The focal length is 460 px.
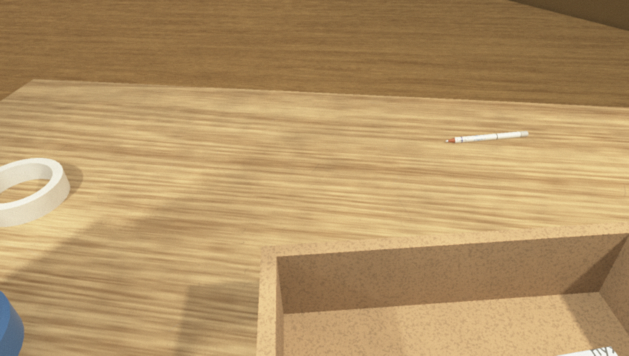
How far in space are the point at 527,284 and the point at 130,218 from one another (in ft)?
1.325

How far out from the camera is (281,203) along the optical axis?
51.5 cm

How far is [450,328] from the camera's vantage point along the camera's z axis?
1.233ft

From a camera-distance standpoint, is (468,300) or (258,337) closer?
(258,337)

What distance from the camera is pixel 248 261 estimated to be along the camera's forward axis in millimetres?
447

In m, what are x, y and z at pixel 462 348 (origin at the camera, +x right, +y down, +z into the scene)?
(0.117, 0.135, 0.361)

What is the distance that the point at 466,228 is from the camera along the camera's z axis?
0.473 m

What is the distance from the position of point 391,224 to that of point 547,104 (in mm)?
359

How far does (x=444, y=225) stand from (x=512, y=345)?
14.3 centimetres

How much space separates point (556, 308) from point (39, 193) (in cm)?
53.2

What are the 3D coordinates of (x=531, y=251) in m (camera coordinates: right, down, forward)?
(0.172, 0.059, 0.363)

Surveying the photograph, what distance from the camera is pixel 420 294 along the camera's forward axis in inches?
15.24

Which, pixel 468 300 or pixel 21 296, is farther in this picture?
pixel 21 296

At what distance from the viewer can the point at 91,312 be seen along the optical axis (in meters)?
0.405

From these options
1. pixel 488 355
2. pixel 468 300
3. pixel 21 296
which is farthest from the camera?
pixel 21 296

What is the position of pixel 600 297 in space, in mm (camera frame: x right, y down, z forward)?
(248, 103, 396)

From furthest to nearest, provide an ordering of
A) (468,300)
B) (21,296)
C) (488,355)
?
(21,296) > (468,300) > (488,355)

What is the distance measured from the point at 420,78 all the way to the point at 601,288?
2.452 meters

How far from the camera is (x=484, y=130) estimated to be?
623 mm

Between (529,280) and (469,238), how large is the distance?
0.252ft

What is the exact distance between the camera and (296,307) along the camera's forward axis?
1.274 ft

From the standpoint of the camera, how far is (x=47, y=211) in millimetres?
513

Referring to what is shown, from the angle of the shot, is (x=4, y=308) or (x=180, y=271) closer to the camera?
(x=4, y=308)
